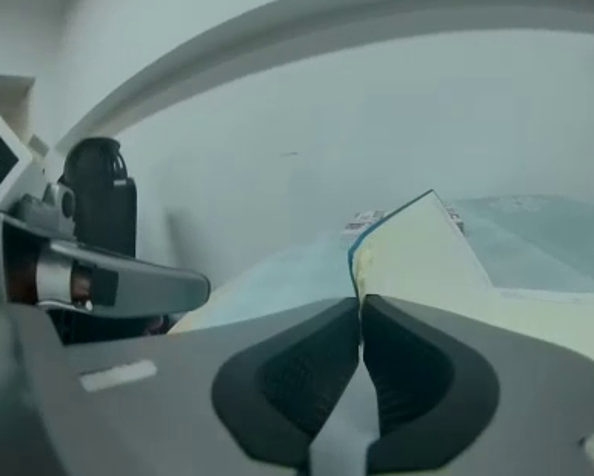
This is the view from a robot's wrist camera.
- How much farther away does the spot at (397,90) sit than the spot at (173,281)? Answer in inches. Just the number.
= 18.3
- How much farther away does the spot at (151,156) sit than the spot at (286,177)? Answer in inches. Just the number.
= 12.7
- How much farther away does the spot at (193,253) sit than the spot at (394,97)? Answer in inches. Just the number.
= 25.4
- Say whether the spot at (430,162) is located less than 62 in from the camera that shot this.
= yes
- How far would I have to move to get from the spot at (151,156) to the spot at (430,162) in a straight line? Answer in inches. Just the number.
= 54.6
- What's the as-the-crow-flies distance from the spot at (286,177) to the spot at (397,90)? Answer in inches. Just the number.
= 20.5
